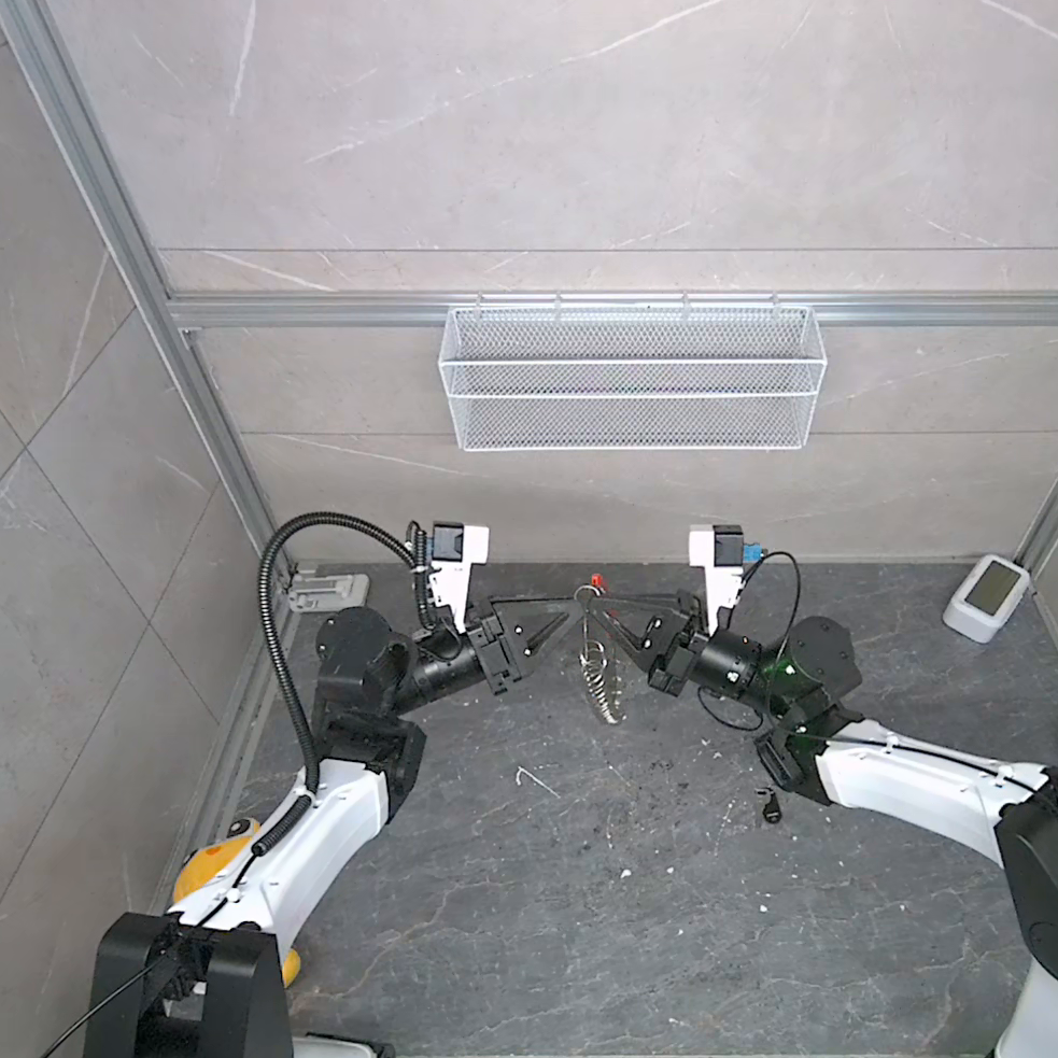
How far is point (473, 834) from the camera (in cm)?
94.5
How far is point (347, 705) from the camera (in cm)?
61.0
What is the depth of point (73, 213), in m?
0.821
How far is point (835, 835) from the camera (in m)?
0.948
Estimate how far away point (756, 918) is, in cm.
88.1
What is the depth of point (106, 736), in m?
0.853
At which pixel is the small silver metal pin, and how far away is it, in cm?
(521, 770), 100.2 cm
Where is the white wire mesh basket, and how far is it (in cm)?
(507, 386), 96.3 cm
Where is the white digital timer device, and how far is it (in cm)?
(979, 607), 113.0 cm
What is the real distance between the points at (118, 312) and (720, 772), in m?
0.884
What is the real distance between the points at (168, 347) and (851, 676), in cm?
88.6
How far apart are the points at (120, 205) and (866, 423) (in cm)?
91.8
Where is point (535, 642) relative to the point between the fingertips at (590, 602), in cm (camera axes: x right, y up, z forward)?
-5.1, -3.6, 1.9
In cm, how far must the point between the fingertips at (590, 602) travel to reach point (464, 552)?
11.9
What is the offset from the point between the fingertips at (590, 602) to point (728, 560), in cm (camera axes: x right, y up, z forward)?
11.8, 3.4, -3.1
